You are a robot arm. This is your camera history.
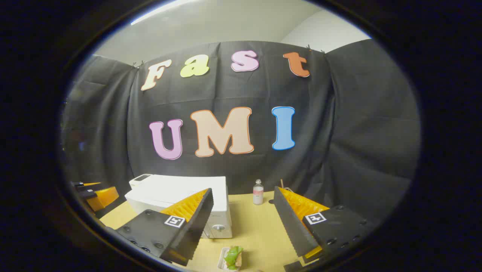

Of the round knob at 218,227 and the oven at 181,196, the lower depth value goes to the round knob.
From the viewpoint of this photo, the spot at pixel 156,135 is six hundred eighty-three millimetres away.
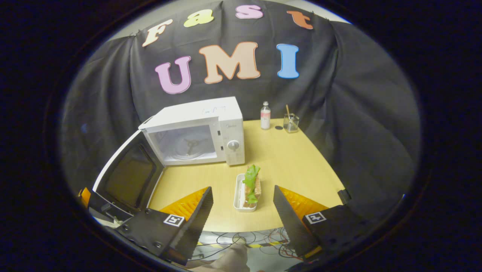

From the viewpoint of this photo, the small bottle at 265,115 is seven hundred six millimetres away.
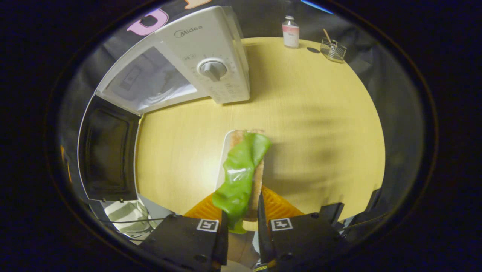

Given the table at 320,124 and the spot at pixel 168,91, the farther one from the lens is the spot at pixel 168,91.
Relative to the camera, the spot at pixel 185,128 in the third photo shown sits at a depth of two hundred eighty-six millimetres.
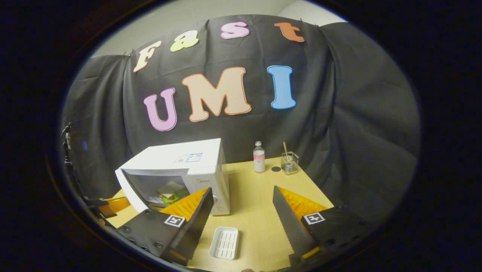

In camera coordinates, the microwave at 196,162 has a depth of three hundred thirty-four millimetres.
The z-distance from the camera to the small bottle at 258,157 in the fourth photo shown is six hundred fourteen millimetres.
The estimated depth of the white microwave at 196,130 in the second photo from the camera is six hundred thirty-four millimetres.
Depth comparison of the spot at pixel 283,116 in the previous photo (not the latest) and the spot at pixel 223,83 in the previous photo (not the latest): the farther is the spot at pixel 283,116 in the previous photo (not the latest).
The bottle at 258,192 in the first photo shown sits six hundred twenty-four millimetres from the camera.
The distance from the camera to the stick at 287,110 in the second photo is seven hundred thirty-one millimetres.
